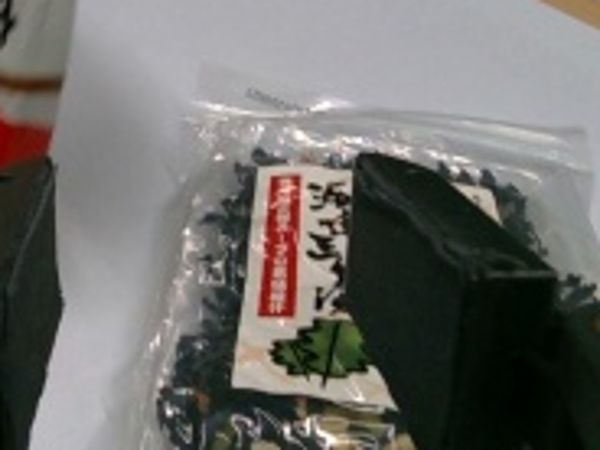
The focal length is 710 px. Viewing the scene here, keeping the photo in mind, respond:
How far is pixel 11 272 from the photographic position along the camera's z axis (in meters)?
0.071

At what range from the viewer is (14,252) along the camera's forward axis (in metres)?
0.074

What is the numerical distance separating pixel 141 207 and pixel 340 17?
0.705 feet

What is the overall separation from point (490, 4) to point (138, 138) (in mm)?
267

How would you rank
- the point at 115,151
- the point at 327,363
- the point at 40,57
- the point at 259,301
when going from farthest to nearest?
1. the point at 115,151
2. the point at 259,301
3. the point at 327,363
4. the point at 40,57

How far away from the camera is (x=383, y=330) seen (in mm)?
93

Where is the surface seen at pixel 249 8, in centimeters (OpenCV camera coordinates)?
(-3.3, -14.4, 46.5)

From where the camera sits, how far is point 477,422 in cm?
8.0

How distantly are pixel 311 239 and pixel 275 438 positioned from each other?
0.296 feet

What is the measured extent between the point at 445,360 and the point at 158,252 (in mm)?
235

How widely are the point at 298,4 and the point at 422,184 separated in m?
0.405

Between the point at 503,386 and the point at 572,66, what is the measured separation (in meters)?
0.402

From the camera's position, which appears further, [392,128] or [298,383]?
[392,128]

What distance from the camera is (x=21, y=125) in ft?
0.758

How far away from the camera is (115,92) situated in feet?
1.249

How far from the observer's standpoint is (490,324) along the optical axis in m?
0.076

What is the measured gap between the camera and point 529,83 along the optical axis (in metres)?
0.427

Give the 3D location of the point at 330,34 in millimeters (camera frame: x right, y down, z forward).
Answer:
(18, -119, 448)

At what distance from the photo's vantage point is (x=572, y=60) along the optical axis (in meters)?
0.449

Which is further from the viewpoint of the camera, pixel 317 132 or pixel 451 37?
pixel 451 37

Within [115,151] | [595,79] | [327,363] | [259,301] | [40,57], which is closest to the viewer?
[40,57]

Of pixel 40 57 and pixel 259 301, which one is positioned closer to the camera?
pixel 40 57

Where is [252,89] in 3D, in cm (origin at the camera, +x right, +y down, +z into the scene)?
(-2.6, -7.4, 38.8)
